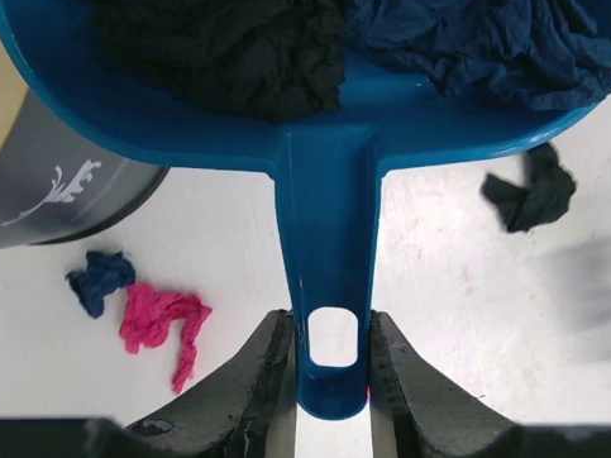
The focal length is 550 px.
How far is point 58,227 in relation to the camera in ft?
1.087

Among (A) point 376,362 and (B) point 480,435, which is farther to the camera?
(A) point 376,362

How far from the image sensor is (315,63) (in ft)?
0.351

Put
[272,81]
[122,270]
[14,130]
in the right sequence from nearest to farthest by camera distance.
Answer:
[272,81], [14,130], [122,270]

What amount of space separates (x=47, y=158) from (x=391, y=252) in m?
0.273

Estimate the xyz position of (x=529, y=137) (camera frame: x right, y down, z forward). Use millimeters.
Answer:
(41, -17, 97)

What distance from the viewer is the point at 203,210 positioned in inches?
16.96

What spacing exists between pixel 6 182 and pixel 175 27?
14.2cm

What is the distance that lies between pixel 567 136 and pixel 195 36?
40.7cm

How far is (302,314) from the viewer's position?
12.0 cm

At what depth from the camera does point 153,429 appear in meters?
0.070

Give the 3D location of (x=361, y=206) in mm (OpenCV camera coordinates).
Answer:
(12, -4, 110)

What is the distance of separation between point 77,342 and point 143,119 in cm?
37.2

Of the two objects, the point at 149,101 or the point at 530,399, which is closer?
the point at 149,101

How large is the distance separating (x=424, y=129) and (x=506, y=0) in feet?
0.094

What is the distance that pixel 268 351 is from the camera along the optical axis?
0.353 feet

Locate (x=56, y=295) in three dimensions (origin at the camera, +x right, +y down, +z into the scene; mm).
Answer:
(-189, 52, 431)

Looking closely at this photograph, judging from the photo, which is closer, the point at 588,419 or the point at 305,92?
the point at 305,92

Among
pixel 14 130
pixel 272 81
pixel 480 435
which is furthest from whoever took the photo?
pixel 14 130

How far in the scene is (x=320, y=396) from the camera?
0.445ft

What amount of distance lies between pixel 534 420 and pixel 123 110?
1.487ft

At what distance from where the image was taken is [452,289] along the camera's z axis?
17.32 inches

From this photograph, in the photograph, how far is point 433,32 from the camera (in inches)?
4.35
